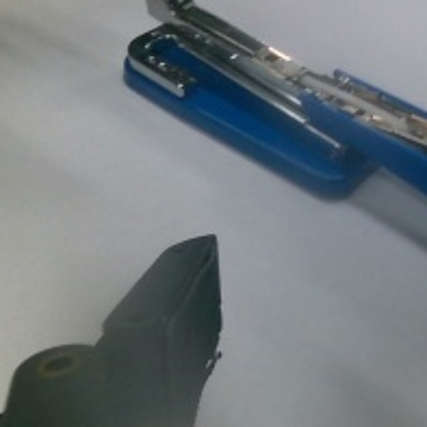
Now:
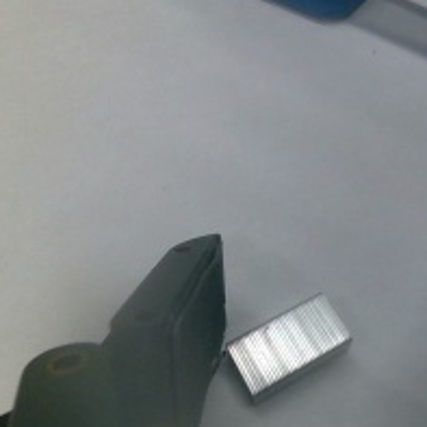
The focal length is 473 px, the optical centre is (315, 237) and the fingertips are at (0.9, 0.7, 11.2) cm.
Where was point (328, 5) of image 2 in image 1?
[330, 187]
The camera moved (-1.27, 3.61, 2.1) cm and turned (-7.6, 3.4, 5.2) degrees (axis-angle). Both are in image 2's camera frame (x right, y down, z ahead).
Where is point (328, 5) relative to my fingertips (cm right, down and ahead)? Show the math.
Match in image 1: (330, 187)
Lens distortion: small
Without the rotation = (330, 187) rotated by (7.6, -3.4, -5.2) degrees = (294, 122)
Parallax in y = 122 − 5 = 117 px
Pixels from centre = 122 − 237 = -115 px
Depth = (focal length × move down − pixels from centre × move ahead) ÷ parallax = (473 × 3.61 − (-115) × 2.1) ÷ 117 = (1707.53 − (-241.5)) ÷ 117 = 1949.03 ÷ 117 = 16.7 cm
Right of the camera = (x − centre x) × depth ÷ focal length = (328 − 315) × 16.7 ÷ 473 = 0.5 cm
Down from the camera = (y − centre y) × depth ÷ focal length = (5 − 237) × 16.7 ÷ 473 = -8.2 cm
Offset = (right, down, depth) − fingertips = (0.5, -8.2, 16.7) − (0.9, 0.7, 11.2) = (-0.4, -8.9, 5.5) cm
Between the fingers? no
